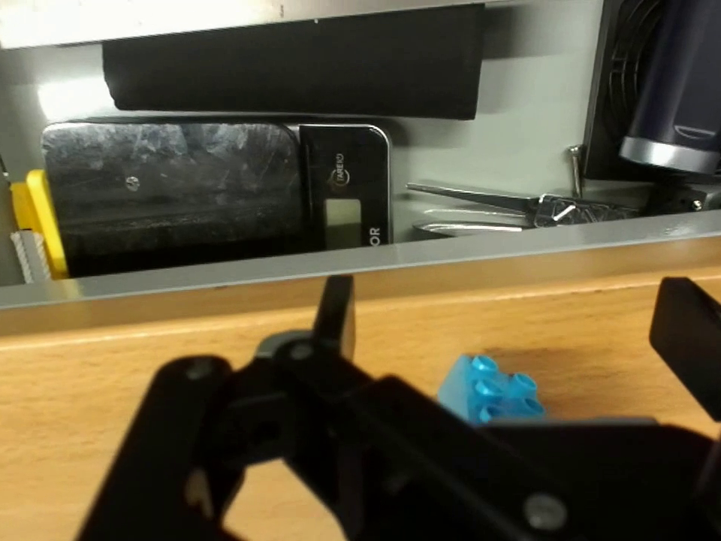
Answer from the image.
Guess how far the black slab at 291,68 is from the lens. Reply in plain English.
Answer:
The black slab at 291,68 lies at roughly 30.6 cm from the camera.
What depth does the camera see the spot at 501,279 at? Reply in plain English.
Answer:
The spot at 501,279 lies at roughly 20.5 cm from the camera.
Tell me the distance from the viewpoint to the black fan grille at 618,68. Reply in plain English.
Answer:
The black fan grille at 618,68 is at a depth of 29.3 cm.
From the camera, how far is the spot at 171,240? Reply in plain English.
Answer:
The spot at 171,240 is at a depth of 35.1 cm.
